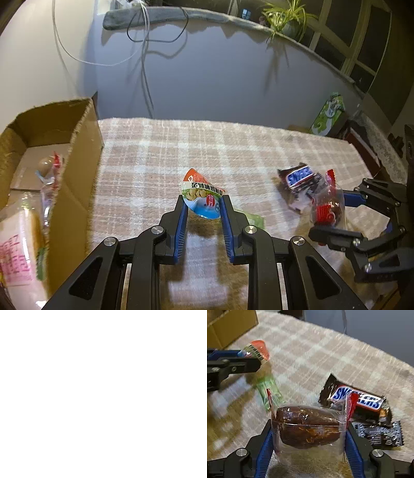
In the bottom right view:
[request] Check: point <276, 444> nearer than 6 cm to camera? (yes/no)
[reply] No
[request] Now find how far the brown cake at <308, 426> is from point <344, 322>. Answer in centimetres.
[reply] About 67.2 cm
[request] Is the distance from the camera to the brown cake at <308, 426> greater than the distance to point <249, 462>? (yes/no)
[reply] Yes
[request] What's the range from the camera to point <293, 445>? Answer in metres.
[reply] About 0.098 m
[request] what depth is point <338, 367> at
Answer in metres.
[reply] About 0.201 m
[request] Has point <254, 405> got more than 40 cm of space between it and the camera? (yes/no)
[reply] No
